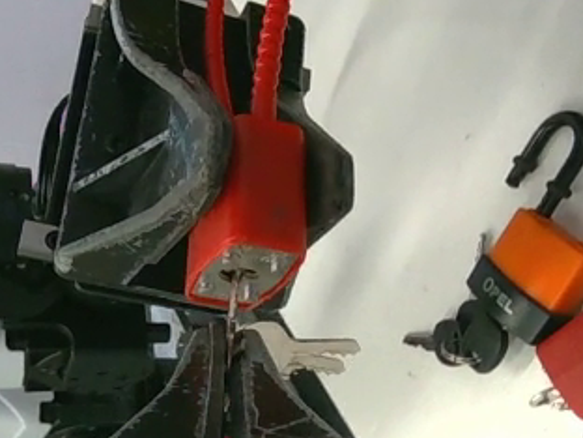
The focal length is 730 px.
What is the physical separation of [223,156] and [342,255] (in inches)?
12.25

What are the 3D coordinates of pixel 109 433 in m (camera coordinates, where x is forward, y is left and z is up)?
(0.441, 0.114, -0.133)

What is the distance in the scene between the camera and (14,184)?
11.18 inches

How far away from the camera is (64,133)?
0.223 m

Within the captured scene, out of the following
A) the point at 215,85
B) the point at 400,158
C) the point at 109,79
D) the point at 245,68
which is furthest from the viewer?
the point at 400,158

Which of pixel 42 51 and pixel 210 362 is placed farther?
pixel 42 51

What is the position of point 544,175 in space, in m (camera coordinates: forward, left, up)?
(0.321, -0.108, 0.018)

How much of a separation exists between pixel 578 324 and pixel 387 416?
0.143 metres

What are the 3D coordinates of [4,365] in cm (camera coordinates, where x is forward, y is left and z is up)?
(32.0, 13.0, -6.7)

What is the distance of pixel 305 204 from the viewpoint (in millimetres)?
147

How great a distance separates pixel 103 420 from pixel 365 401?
159mm

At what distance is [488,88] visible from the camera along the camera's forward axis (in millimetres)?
357

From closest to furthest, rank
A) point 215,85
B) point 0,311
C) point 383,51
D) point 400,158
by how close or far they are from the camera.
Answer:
point 215,85 → point 0,311 → point 400,158 → point 383,51

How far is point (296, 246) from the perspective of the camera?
5.60 inches

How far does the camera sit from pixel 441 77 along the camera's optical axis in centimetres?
38.8

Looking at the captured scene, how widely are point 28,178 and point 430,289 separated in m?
0.203

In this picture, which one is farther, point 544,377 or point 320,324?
point 320,324

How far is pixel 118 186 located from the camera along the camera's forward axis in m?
0.194

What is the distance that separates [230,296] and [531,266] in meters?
0.178

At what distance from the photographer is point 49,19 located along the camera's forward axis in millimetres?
636

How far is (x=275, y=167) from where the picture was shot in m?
0.146

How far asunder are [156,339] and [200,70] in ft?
0.545

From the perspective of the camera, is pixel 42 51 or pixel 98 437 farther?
pixel 42 51
